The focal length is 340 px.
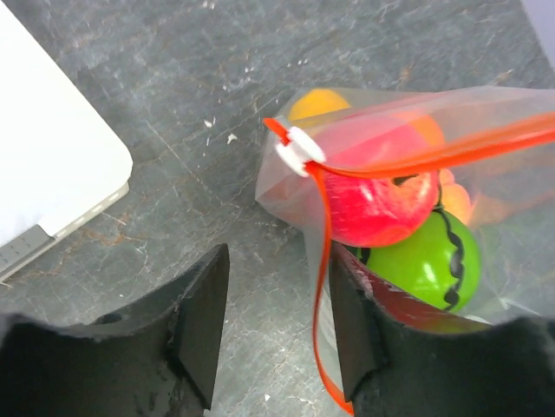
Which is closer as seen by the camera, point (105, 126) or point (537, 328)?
point (537, 328)

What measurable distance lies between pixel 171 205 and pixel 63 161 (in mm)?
91

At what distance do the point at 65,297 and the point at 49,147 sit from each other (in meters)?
0.120

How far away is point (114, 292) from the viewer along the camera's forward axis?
0.266 meters

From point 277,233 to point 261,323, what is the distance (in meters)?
0.081

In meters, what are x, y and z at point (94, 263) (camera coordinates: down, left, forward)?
(0.044, 0.149, 0.266)

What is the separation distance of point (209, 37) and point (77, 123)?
0.149m

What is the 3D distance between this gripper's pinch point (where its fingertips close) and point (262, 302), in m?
0.165

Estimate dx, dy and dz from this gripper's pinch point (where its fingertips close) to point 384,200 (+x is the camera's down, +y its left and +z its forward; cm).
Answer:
(-2.3, -5.2, 1.6)

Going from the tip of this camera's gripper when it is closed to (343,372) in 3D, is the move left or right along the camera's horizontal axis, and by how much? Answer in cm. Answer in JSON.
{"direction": "right", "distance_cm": 2.3}

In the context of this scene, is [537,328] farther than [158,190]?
No

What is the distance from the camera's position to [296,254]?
31.8 centimetres

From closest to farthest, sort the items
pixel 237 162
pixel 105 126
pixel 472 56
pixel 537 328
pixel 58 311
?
pixel 537 328, pixel 105 126, pixel 58 311, pixel 237 162, pixel 472 56

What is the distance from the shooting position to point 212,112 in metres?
0.319

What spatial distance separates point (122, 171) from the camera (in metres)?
0.207

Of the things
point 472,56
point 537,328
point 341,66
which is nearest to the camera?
point 537,328

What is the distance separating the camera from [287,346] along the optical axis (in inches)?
11.81

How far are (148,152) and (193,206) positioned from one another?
61mm

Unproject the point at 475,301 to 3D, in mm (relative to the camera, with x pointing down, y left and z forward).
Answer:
(103, -213, 370)

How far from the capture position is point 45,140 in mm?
269

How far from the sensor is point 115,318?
7.4 cm

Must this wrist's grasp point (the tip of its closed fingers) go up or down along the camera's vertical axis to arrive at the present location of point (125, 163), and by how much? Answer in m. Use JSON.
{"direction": "up", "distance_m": 0.046}

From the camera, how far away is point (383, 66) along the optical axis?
1.295 feet

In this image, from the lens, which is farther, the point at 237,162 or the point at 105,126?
the point at 237,162

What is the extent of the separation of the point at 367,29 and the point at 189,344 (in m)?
0.417

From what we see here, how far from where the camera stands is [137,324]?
0.069m

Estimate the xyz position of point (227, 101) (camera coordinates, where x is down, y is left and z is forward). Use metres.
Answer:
(-0.103, 0.053, 0.326)
